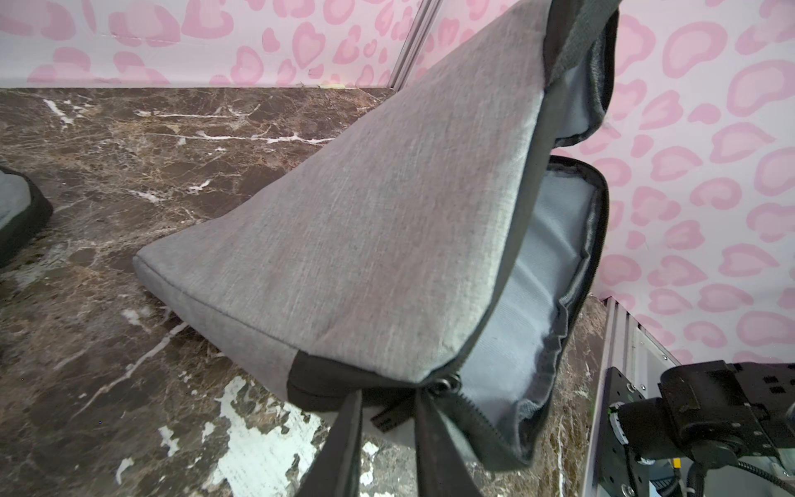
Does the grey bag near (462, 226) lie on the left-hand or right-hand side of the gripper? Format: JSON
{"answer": "right"}
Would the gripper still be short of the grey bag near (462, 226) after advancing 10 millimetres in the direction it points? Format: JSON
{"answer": true}
